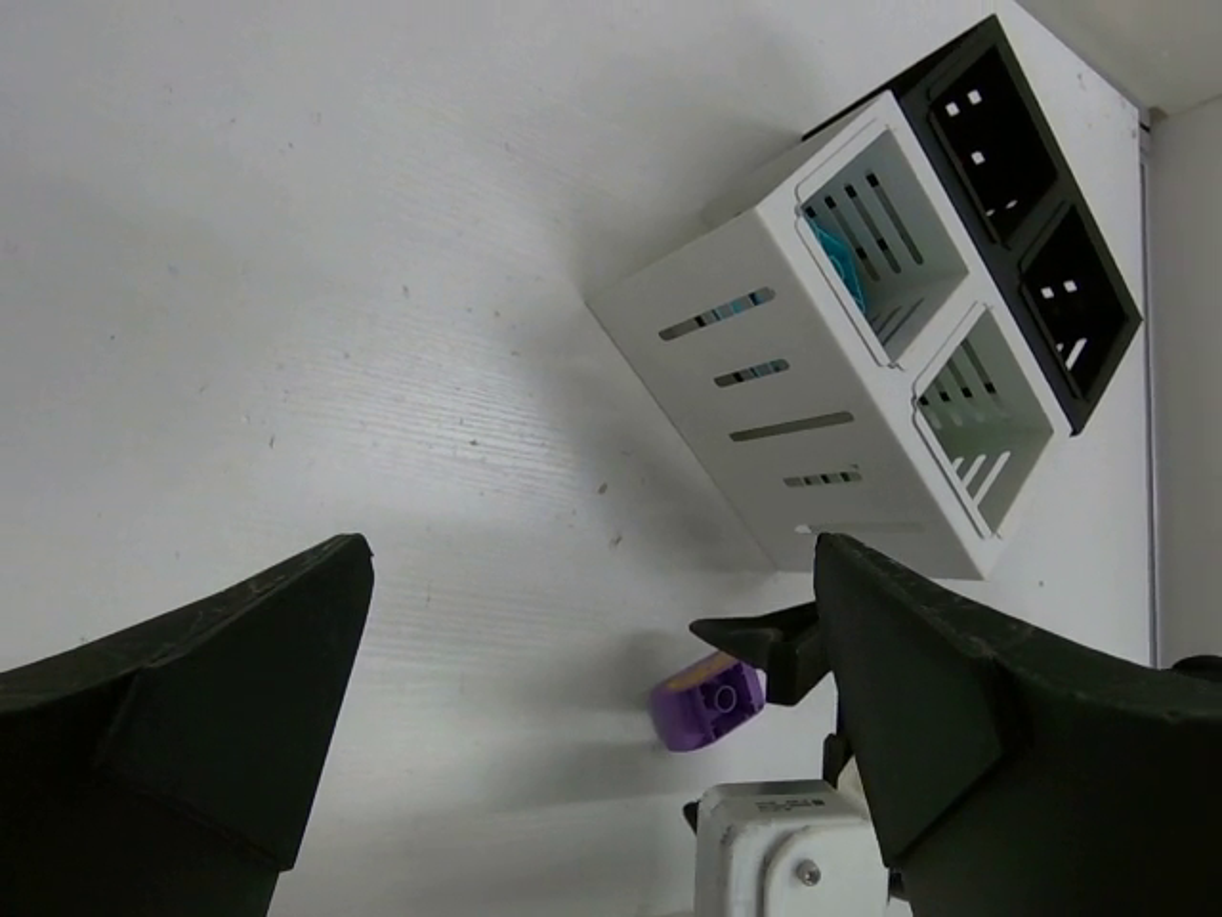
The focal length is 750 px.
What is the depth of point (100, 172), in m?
0.27
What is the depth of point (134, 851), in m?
0.08
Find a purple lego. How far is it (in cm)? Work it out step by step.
Position in the image: (715, 696)
Endpoints: (689, 669), (725, 734)
Size in the image = sqrt((725 - 689)**2 + (734 - 669)**2) = 74 px
Real size ~ 3.7 cm
Depth = focal length * real size / size in the image = 750 * 3.7 / 74 = 37.5 cm
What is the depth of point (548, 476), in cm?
35.9
